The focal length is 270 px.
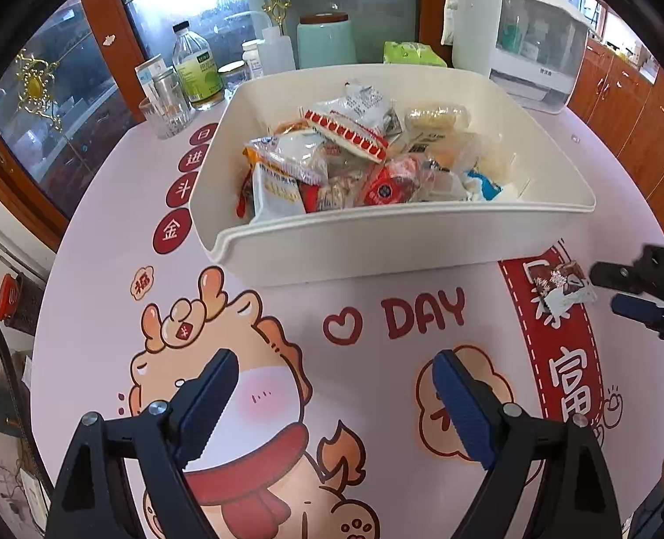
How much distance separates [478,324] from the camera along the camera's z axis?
19.0 centimetres

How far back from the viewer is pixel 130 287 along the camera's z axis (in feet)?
0.773

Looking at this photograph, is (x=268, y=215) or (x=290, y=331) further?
(x=290, y=331)

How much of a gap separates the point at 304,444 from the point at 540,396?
0.192 meters

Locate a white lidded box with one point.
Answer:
(536,53)

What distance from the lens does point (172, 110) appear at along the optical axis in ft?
1.210

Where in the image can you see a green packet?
[413, 53]

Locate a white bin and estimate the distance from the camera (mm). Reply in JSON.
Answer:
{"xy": [378, 246], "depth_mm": 173}

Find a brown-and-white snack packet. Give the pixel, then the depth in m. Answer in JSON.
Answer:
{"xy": [562, 286], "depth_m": 0.180}

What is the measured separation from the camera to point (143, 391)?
18.1 centimetres

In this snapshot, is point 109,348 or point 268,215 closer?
point 268,215

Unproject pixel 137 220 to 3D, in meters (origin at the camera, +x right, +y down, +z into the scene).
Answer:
(-0.256, -0.068, 0.286)

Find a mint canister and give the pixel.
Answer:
(325, 40)

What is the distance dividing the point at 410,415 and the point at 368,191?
0.535 feet

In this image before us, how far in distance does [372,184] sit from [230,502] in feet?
0.873

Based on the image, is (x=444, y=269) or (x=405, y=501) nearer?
(x=405, y=501)

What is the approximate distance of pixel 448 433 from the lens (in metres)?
0.153

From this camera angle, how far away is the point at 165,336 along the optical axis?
0.206m

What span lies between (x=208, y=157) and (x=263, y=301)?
0.409 ft

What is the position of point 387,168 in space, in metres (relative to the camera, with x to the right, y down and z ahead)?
(0.042, -0.077, 0.192)

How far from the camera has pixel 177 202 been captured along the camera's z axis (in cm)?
28.8

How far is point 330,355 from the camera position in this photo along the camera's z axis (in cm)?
19.0
